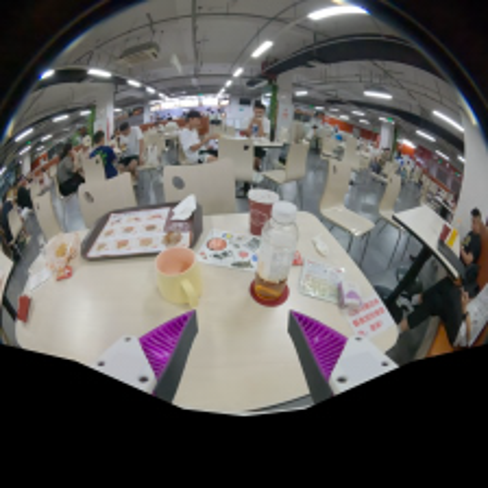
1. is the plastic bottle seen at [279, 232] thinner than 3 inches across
Yep
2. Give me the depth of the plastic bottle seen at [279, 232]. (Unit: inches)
11.9 inches
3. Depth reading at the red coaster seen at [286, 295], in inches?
16.2 inches
